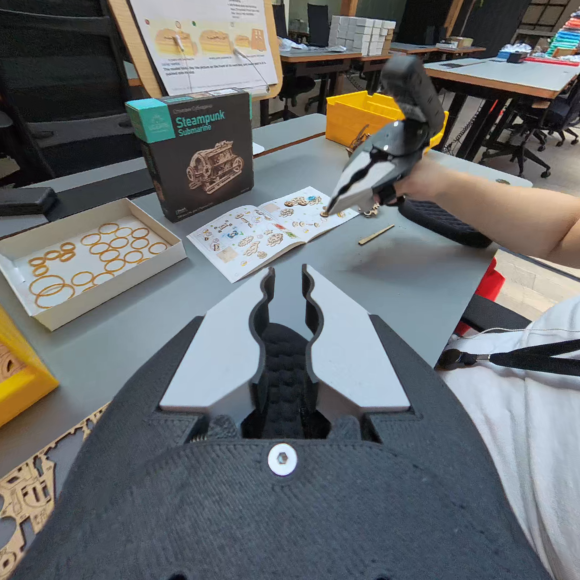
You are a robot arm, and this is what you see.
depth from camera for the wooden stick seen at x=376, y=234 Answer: Approx. 45.2 cm
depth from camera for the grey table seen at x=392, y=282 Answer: Approx. 37.9 cm
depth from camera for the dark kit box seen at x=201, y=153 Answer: Approx. 40.3 cm
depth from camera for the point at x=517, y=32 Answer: Approx. 497.9 cm
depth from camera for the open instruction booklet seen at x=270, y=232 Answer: Approx. 41.4 cm
